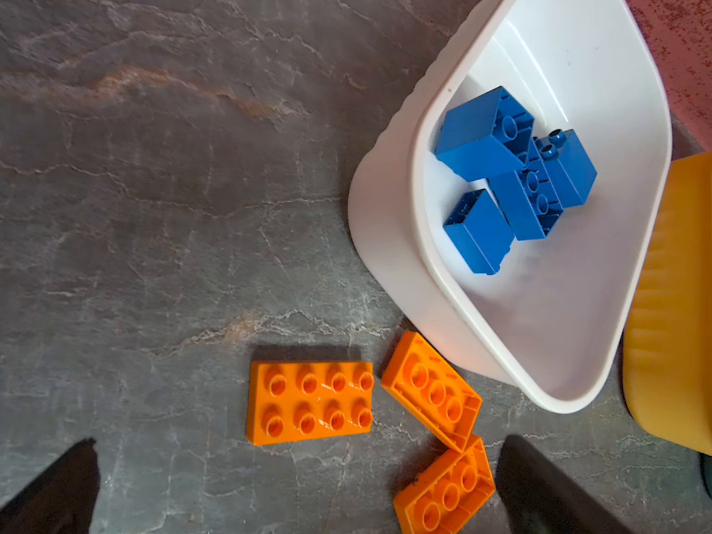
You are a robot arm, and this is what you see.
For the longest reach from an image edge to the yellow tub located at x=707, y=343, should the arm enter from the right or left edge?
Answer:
left
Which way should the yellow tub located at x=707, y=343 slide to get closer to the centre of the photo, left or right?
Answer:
left
